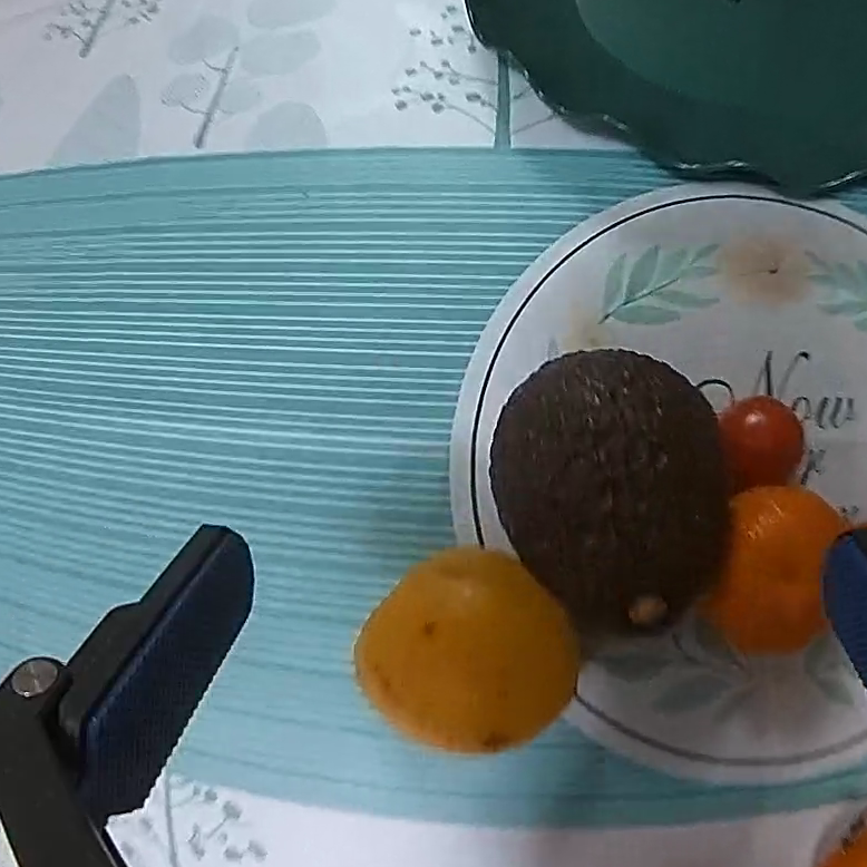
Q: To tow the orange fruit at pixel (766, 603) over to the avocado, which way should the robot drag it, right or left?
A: left
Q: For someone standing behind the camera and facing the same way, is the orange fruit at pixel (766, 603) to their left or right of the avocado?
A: right
